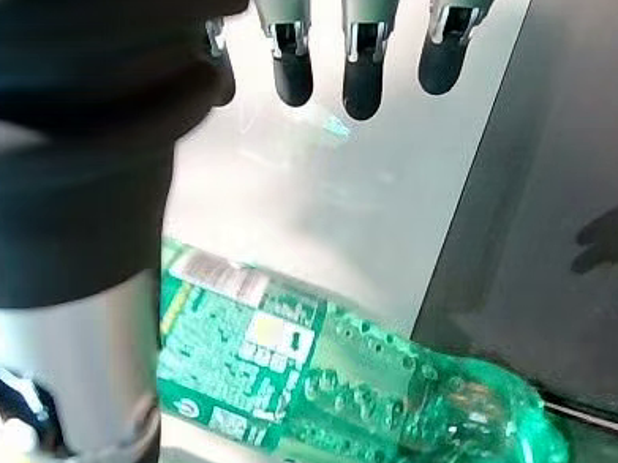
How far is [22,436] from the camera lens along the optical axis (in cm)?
7.2

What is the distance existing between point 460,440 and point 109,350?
127mm

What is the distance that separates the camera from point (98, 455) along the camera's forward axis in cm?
7.8

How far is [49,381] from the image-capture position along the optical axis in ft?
0.222

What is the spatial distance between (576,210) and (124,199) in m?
0.204

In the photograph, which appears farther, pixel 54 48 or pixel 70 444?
pixel 70 444

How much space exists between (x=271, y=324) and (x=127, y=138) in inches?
4.27

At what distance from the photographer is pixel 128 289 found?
0.067 metres

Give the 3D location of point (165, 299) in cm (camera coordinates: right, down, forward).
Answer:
(-4.4, 2.1, 15.2)

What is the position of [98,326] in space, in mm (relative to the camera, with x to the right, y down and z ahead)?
(-28, 13, 66)

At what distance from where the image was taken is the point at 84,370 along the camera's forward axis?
69 mm

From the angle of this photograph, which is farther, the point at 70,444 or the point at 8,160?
the point at 70,444

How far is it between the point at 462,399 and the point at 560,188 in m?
0.116

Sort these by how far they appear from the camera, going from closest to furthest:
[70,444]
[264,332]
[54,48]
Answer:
[54,48], [70,444], [264,332]

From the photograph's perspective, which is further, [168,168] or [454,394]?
[454,394]

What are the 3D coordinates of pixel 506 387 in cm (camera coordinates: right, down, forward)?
(6.3, 5.0, 16.4)

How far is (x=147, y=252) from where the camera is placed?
2.64 inches

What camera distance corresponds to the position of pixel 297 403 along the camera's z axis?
151 mm

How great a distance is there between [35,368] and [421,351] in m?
0.130

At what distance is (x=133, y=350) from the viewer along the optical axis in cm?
7.2

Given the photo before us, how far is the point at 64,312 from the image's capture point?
63 millimetres

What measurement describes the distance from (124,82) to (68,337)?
3.5 centimetres

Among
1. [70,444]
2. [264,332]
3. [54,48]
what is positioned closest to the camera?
[54,48]
